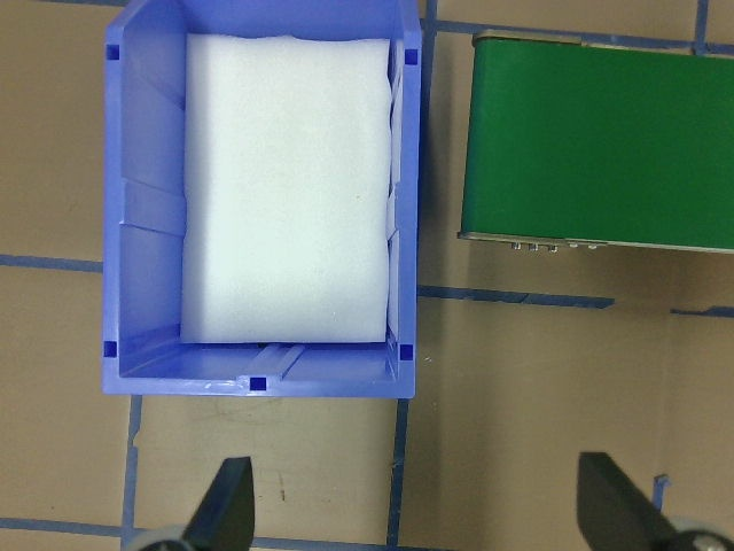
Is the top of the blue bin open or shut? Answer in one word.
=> Open
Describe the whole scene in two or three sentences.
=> A blue plastic bin with a white foam-like pad inside sits on a brown, cardboard-like surface marked with strips of blue tape. To its right is a green rectangular object with metal edges, partly out of frame. Two dark gripper fingers reach in from the bottom of the view.
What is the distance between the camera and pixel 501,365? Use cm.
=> Roughly 48.1 centimeters.
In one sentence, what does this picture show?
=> It shows a view from above, past two dark gripper fingers, of a blue bin lined with white padding next to a green, metal-edged object on a taped brown surface.
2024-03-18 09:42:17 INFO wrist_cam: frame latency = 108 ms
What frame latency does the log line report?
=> The log line reports a frame latency of 108 ms.
